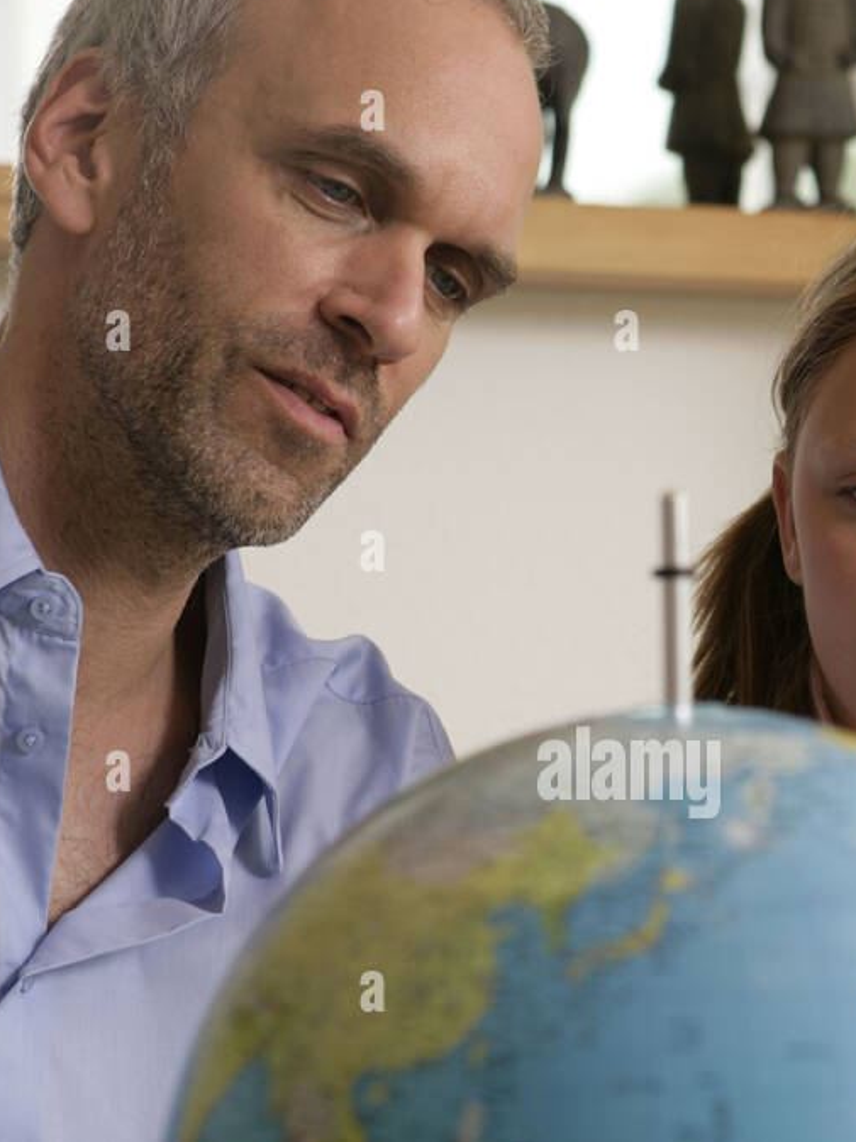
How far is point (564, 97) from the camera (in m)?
2.39
